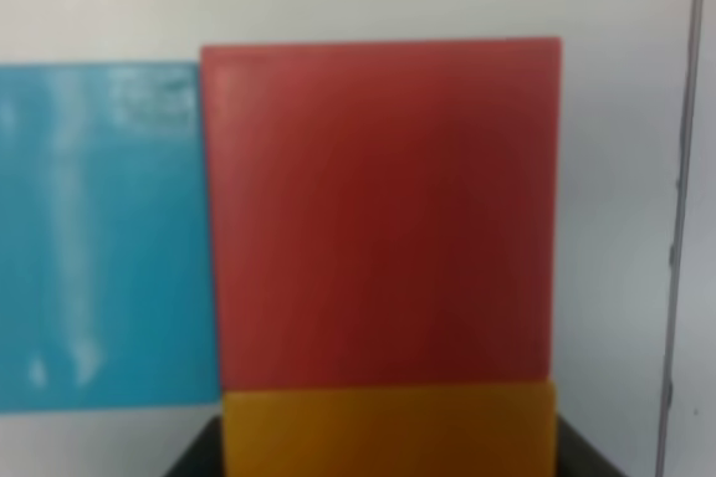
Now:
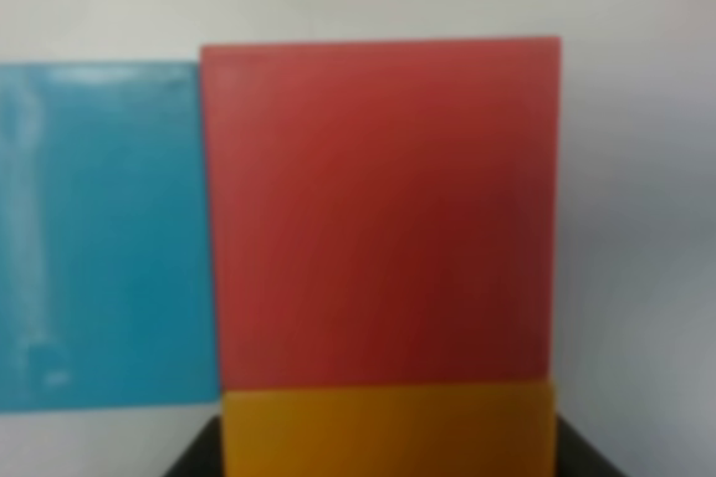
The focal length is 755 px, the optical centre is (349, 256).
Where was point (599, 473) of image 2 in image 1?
on the gripper
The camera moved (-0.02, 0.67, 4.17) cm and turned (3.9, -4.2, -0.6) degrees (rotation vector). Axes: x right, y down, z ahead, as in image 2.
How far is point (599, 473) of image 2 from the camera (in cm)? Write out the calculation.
Match in image 1: it moves with the camera, so can't triangulate
Depth: about 10.8 cm
